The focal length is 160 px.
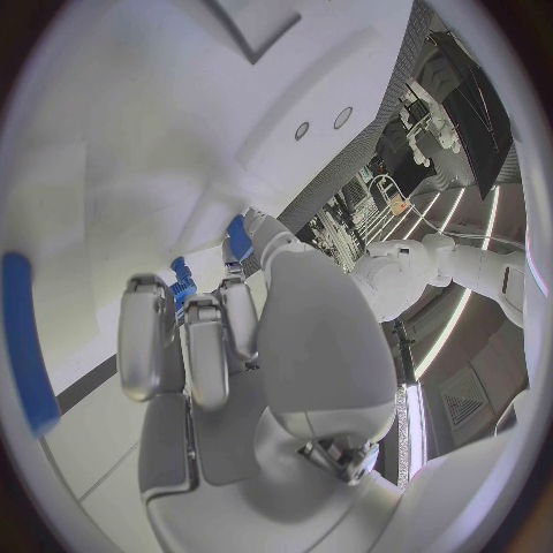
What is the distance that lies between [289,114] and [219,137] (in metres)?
0.04

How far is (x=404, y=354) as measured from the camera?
0.50 metres

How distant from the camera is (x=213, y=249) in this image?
0.16 metres

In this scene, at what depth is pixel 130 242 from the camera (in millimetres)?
64

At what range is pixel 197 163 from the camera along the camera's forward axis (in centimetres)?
6.3

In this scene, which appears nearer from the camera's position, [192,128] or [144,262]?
[192,128]

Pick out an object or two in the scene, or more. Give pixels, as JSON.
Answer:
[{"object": "blue rod", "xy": [27, 339]}]

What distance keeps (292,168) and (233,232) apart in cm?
7.3

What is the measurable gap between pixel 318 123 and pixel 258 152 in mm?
53

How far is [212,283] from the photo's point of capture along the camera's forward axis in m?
0.28

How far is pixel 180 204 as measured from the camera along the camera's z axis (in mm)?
77

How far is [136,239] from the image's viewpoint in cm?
6.7

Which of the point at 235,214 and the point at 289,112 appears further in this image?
the point at 235,214

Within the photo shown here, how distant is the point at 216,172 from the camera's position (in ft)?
0.26

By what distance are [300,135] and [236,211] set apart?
7.2 cm

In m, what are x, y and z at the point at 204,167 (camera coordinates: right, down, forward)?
(-0.034, -0.045, 0.069)

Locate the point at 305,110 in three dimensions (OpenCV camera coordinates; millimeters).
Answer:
(21, -81, 73)
